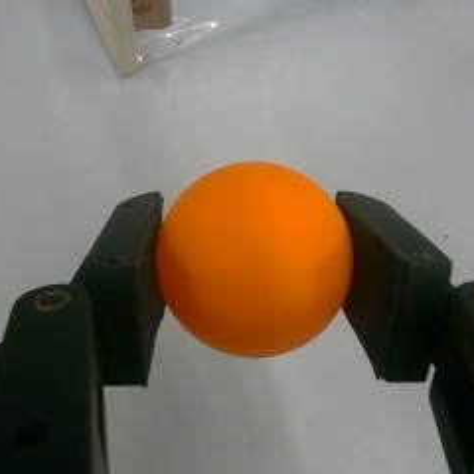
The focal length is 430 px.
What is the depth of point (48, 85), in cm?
22.2
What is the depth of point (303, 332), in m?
0.09
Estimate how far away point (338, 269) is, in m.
0.09
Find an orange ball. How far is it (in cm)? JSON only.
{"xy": [255, 251], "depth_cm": 8.5}
